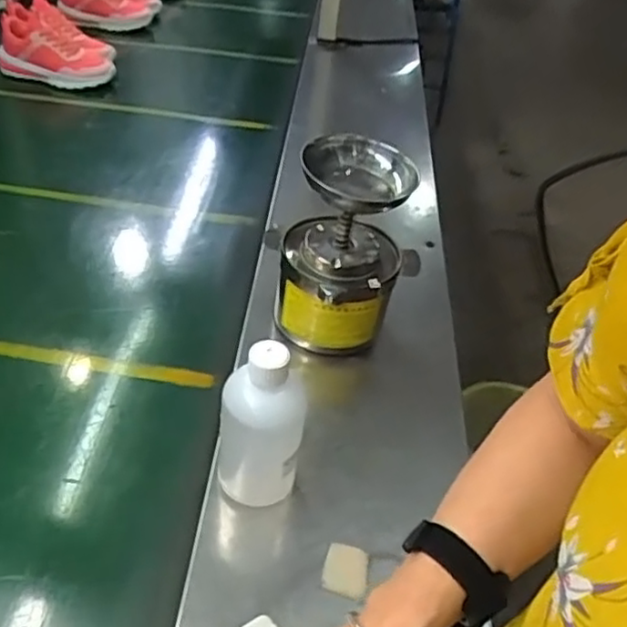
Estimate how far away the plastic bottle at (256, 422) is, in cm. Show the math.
Opposite edges: (269, 339), (255, 507)
Actual span ≈ 15.6 cm
Span in the image = √((269 - 255)² + (507 - 339)²) = 169 px
Focal length ≈ 670 px
Distance from the camera = focal length · actual span / span in the image = 670 · 15.6 / 169 = 61.8 cm
